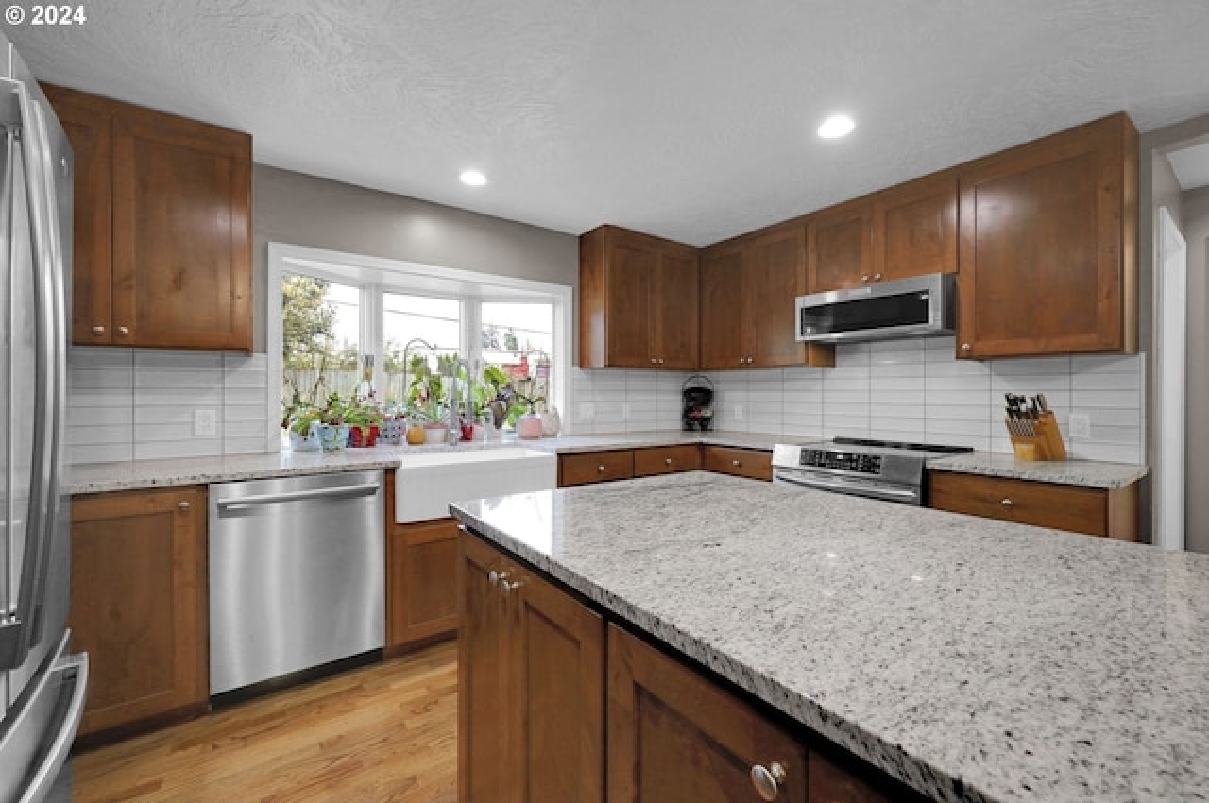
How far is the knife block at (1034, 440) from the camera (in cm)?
242.4
